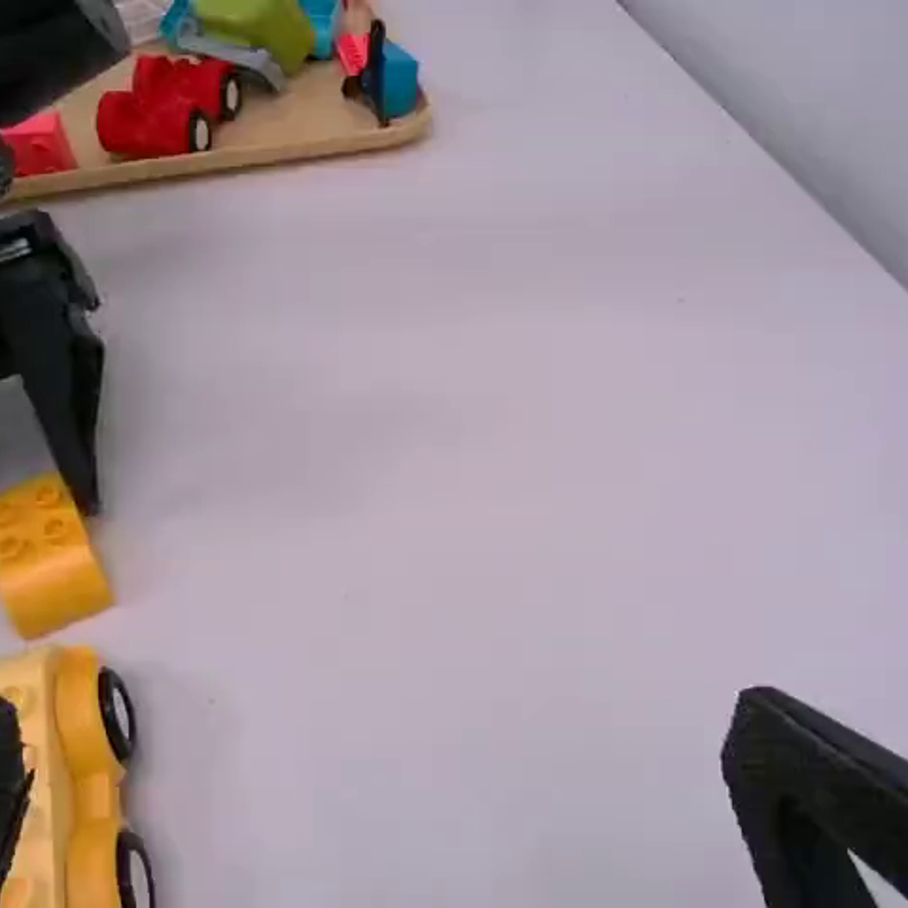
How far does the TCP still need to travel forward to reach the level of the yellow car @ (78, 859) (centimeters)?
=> Estimated 5.0 cm.
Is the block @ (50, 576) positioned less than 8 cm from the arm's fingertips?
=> no
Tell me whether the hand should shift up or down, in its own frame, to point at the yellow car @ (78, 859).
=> Shift down.
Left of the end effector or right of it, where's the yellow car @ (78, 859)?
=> Left!
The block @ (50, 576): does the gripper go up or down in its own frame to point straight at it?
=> Move down.
